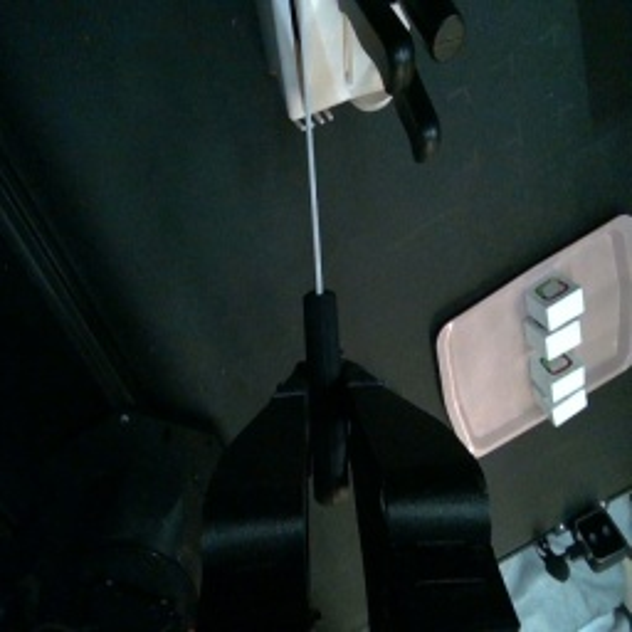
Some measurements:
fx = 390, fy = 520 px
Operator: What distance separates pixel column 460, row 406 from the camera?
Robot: Approx. 41.4 centimetres
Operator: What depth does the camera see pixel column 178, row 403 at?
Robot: Approx. 37.9 centimetres
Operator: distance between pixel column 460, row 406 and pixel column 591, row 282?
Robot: Approx. 15.7 centimetres
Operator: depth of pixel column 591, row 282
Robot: Approx. 38.1 centimetres
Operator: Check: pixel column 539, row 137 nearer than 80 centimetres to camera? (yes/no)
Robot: Yes
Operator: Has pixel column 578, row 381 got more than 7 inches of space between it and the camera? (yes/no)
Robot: Yes
